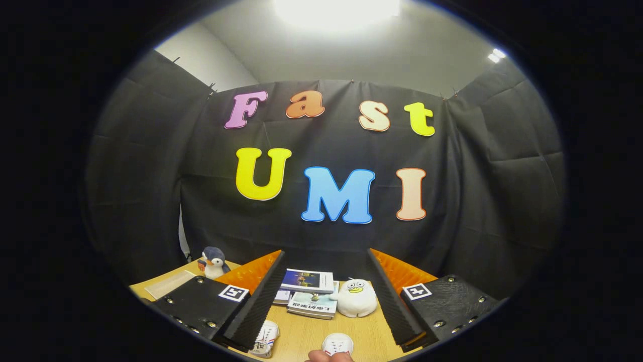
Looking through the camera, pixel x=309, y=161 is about 81.6 centimetres away.
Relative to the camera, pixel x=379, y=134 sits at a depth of 80.1 centimetres.
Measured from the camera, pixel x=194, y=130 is 90.0 centimetres away.
